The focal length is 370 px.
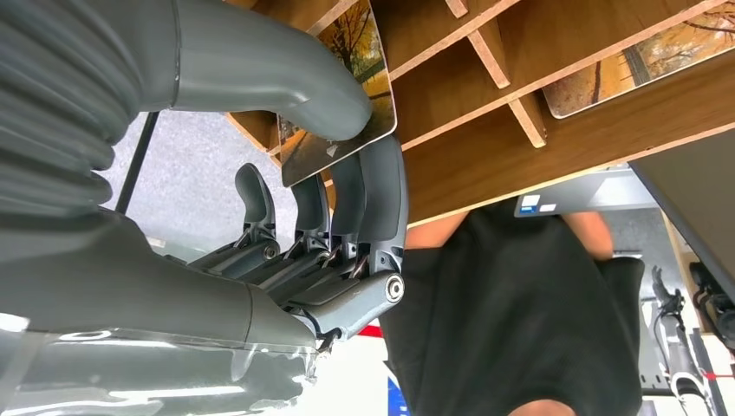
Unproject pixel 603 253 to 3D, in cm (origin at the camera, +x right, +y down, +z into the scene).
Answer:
(42.1, 7.2, 65.7)

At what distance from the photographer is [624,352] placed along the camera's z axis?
57.8cm

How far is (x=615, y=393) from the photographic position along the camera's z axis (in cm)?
54.9

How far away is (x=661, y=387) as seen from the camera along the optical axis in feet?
8.10

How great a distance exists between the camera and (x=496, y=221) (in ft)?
2.13

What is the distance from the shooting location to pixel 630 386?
56.0cm

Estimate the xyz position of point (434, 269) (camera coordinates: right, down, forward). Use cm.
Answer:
(12.3, 10.1, 67.3)

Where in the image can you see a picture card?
(367, 52)

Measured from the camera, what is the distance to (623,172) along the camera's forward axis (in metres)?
0.35

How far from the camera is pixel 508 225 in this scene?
25.20 inches

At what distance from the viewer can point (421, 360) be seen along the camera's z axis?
0.64 meters
